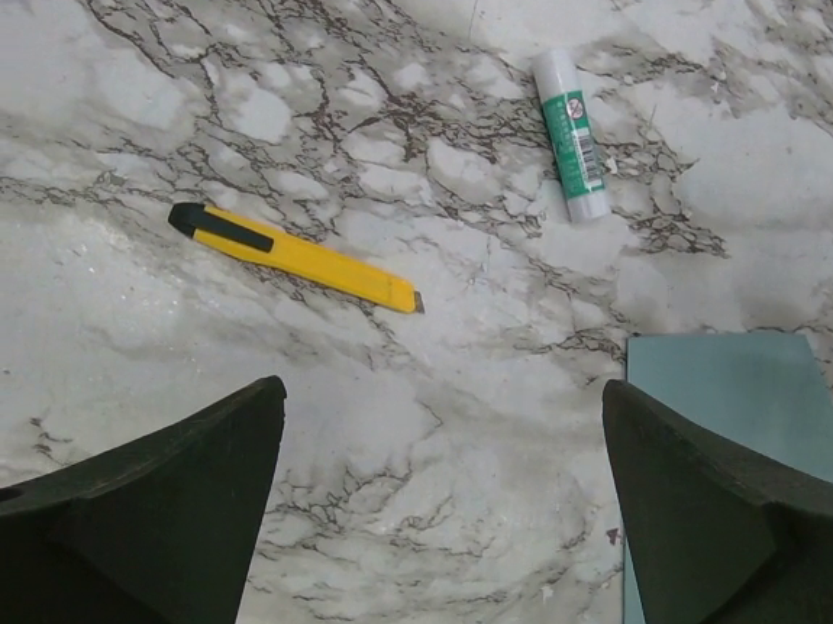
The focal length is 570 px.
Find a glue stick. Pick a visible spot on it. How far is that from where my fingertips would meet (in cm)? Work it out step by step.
Where the fingertips would meet: at (442, 393), depth ≈ 14.9 cm
Glue stick: at (555, 71), depth ≈ 26.8 cm
Forward = object depth − fingertip depth = 26.8 − 14.9 = 11.9 cm
Right of the fingertips ≈ 4.8 cm
Down from the fingertips ≈ -13.7 cm
Distance = √(forward² + right² + down²) = √(11.9² + 4.8² + (-13.7)²) = 18.8 cm
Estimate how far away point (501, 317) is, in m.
0.277
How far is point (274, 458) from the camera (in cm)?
14.0
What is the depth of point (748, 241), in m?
0.334
